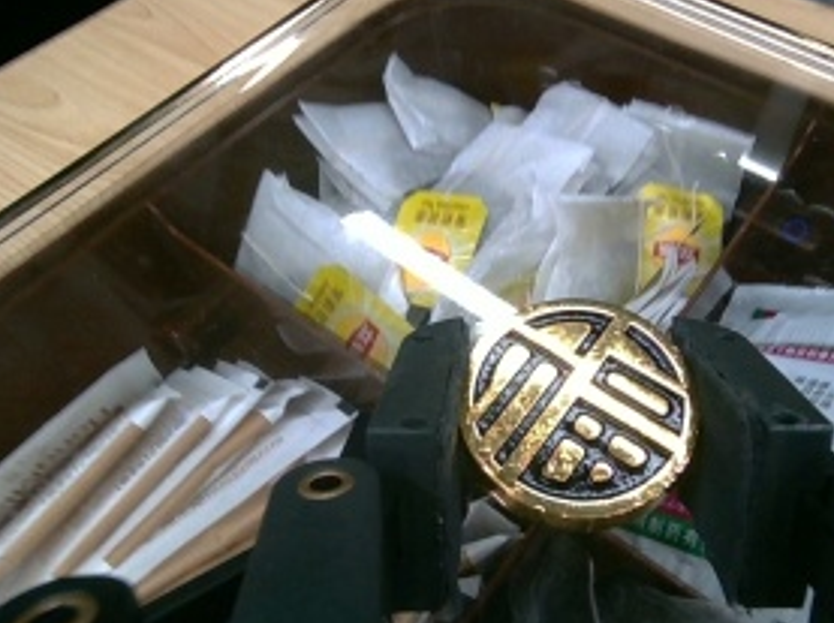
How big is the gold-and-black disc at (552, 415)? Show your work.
True size: about 3.0 cm
Edges: (468, 415), (693, 415)
Size in the image = 693 - 468 = 225 px
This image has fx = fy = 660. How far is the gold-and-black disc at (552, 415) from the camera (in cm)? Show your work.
Distance from the camera = focal length * true size / size in the image = 660 * 3.0 / 225 = 8.8 cm
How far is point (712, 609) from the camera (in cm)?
11.3
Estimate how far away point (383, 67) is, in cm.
20.4
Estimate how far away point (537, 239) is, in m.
0.159
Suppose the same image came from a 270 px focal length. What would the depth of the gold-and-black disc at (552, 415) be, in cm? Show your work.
Distance from the camera = focal length * true size / size in the image = 270 * 3.0 / 225 = 3.6 cm
